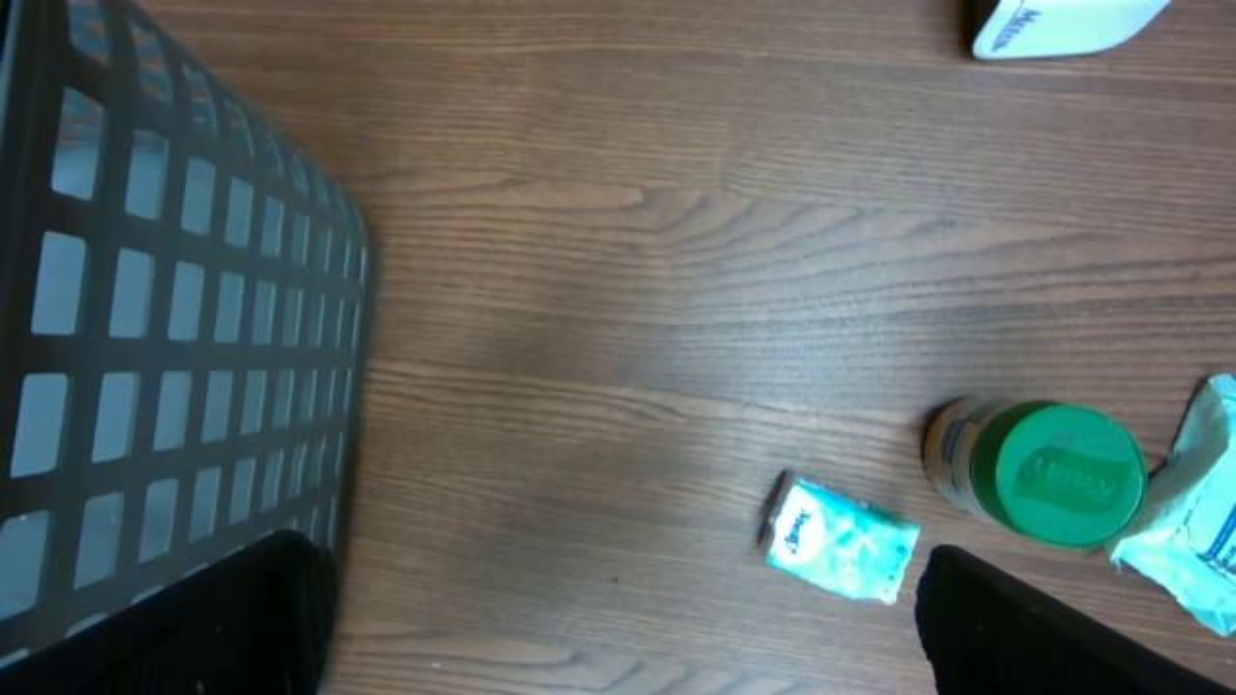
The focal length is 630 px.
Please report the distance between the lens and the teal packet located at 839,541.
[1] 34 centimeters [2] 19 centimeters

[1] 34 centimeters

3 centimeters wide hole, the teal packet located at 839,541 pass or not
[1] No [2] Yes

[1] No

